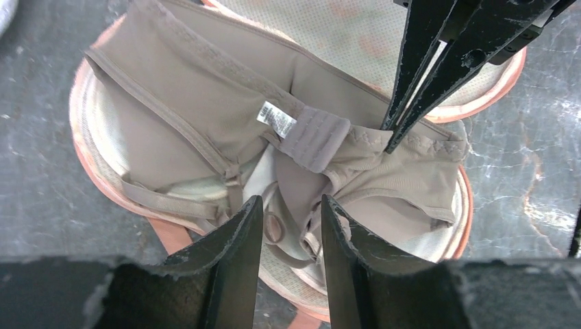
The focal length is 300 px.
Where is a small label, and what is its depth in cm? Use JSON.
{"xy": [273, 116], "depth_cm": 20.9}
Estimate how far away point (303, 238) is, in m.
0.19
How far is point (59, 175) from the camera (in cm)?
24.6
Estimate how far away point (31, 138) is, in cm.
24.9
